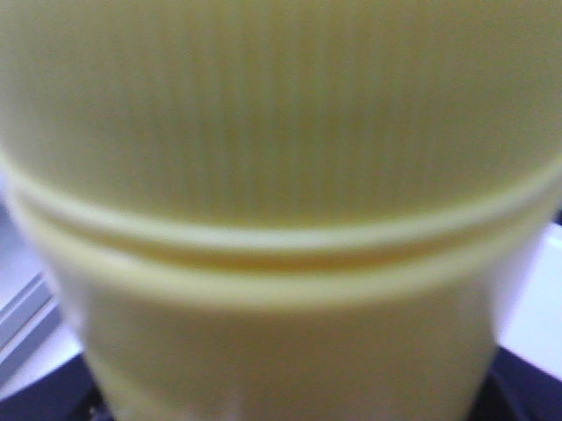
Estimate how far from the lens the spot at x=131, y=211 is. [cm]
11.5 centimeters
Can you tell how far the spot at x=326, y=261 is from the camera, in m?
0.116 meters
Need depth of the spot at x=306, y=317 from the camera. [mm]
91 millimeters
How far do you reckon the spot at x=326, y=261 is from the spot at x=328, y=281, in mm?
13 millimeters
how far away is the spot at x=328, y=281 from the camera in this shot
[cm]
10.4 centimeters
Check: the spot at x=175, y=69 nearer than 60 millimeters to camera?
no
